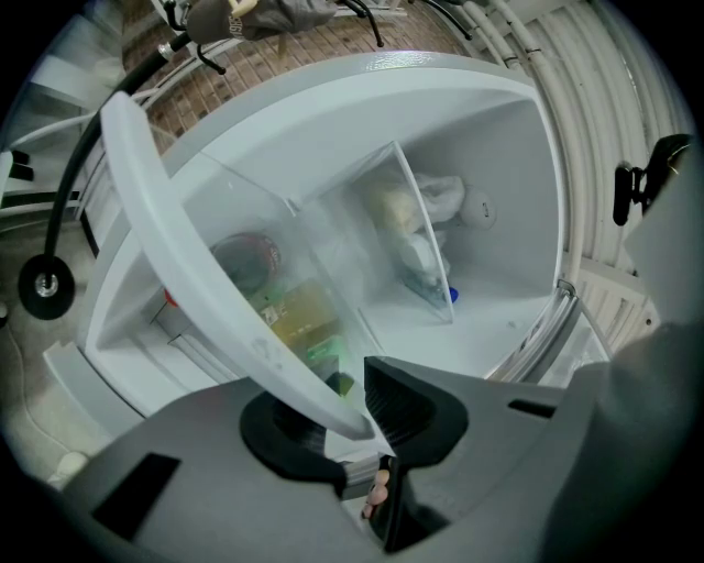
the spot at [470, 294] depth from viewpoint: 0.411 metres.
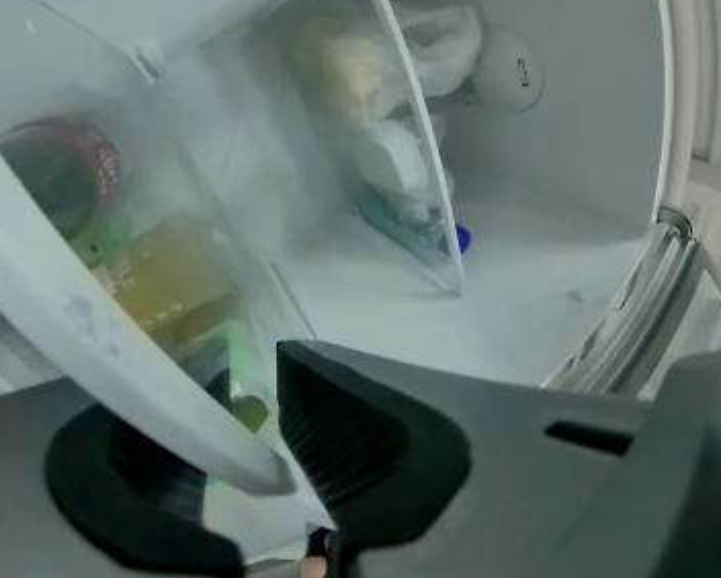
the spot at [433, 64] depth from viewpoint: 0.332 metres.
